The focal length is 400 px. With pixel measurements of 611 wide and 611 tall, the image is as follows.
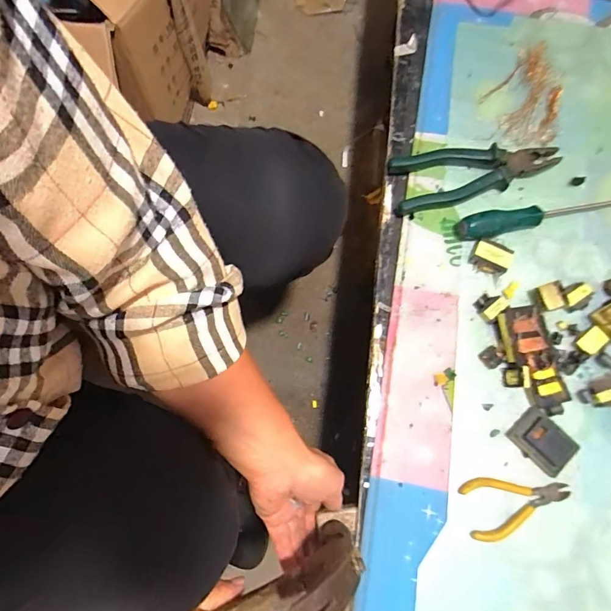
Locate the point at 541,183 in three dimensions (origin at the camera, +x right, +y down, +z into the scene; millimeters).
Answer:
(286, -147, 481)

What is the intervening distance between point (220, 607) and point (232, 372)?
0.637ft

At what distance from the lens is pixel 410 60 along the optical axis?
536 millimetres

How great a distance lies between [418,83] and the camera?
530 mm

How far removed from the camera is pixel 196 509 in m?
0.303

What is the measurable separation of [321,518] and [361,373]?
31.5 centimetres

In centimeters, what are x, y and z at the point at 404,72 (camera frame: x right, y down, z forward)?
(13.3, -31.3, 53.5)

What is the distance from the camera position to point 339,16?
3.052 feet

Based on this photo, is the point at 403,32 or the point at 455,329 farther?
the point at 403,32

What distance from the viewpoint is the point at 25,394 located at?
0.223 m

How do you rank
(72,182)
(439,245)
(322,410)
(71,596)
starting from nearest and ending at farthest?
(72,182) < (71,596) < (439,245) < (322,410)

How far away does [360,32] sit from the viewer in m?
0.928

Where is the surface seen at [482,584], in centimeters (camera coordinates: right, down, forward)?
(16.7, 26.4, 37.5)

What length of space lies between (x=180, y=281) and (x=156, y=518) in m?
0.177

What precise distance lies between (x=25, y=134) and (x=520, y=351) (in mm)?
436

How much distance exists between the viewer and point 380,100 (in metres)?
0.805

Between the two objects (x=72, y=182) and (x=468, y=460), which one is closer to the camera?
(x=72, y=182)

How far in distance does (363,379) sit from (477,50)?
0.515m

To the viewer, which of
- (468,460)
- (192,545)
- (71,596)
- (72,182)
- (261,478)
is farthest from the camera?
(468,460)

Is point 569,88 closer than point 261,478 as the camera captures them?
No

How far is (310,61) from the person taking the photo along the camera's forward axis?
0.901 metres

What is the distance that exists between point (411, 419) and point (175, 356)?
25.9 centimetres

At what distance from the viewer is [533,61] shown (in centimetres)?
52.1
